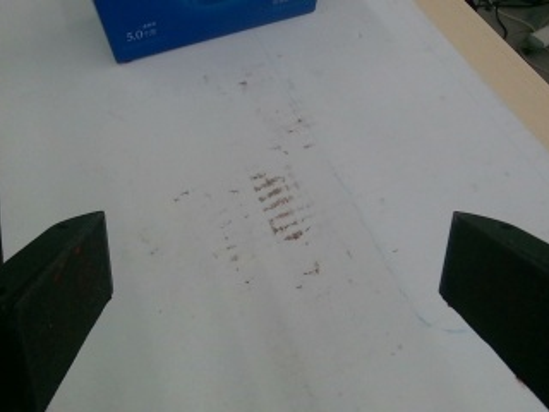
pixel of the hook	Hook not found.
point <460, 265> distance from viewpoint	9.4 cm.
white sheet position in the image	<306, 129>
